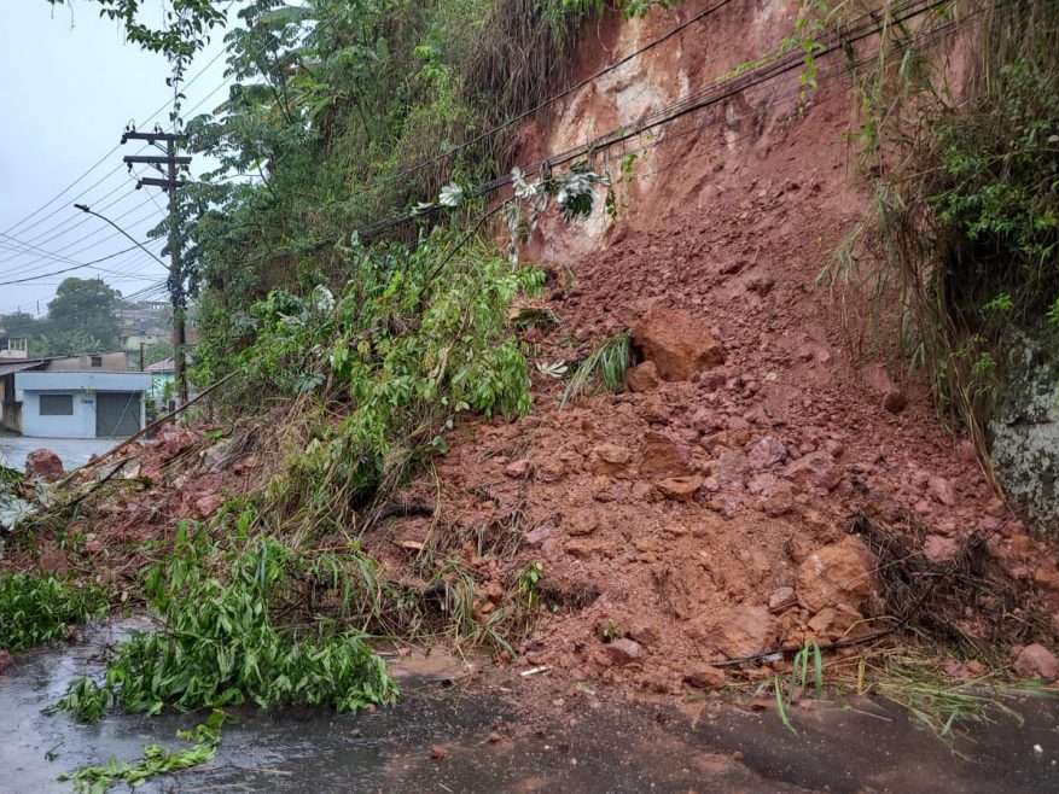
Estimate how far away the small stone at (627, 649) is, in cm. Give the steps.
Edge pixels: (605, 650), (645, 650)
Real span ≈ 22.0 cm
Apparent span = 645 − 605 = 40 px
Focal length ≈ 980 px
Distance from the camera = focal length × real span / apparent span = 980 × 22.0 / 40 = 539.0 cm
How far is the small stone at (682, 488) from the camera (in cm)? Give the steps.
Edge pixels: (655, 488), (703, 484)
Real span ≈ 32.6 cm
Apparent span = √((703 − 655)² + (488 − 484)²) = 48 px
Distance from the camera = focal length × real span / apparent span = 980 × 32.6 / 48 = 665.6 cm
